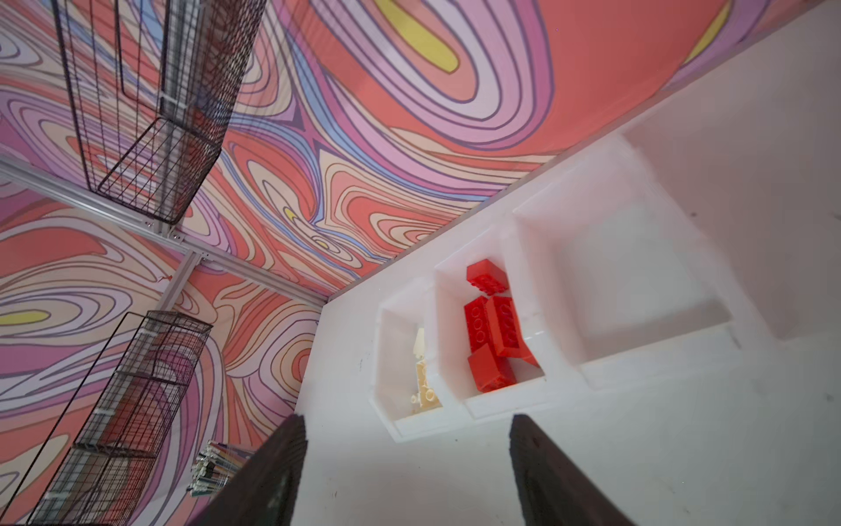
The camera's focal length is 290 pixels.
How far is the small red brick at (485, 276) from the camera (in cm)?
35.1
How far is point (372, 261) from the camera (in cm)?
75.2
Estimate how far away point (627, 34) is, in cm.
31.3
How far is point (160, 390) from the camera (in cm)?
66.5
